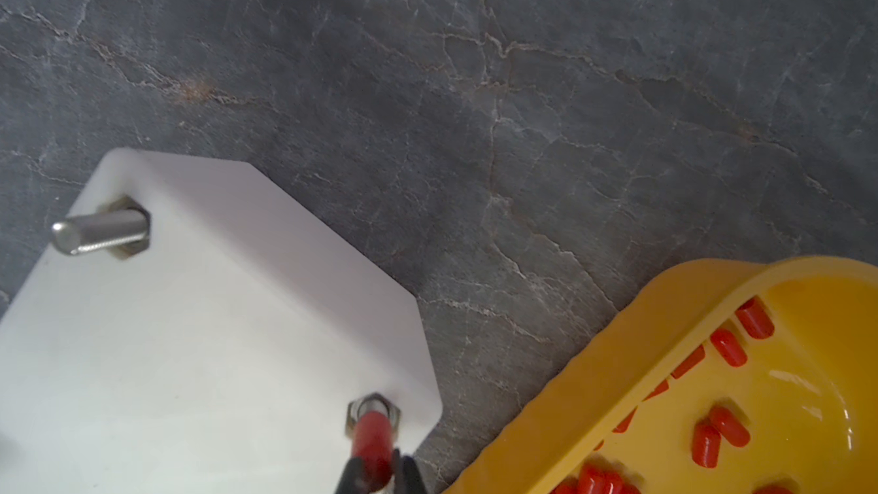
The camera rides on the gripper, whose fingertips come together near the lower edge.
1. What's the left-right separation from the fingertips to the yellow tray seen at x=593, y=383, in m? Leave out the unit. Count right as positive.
0.092
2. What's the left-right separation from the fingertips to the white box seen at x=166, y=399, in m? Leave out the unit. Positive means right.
-0.056
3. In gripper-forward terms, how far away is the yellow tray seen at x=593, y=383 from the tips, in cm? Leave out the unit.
8.1
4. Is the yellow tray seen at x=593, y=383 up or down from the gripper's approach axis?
down
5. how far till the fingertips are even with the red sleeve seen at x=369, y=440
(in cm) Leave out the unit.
0.8
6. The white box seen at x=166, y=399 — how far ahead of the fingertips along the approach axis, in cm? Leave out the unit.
2.2
